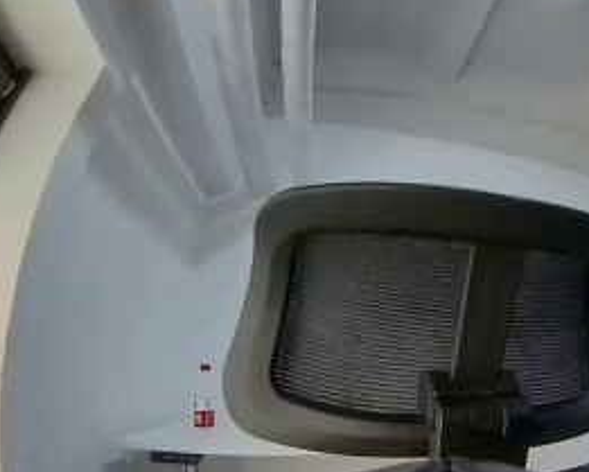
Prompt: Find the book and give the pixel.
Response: This image doesn't seem to have a book in it.

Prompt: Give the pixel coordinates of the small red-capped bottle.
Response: x=204, y=405

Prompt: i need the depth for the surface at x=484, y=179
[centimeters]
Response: Roughly 179 cm from the viewpoint.

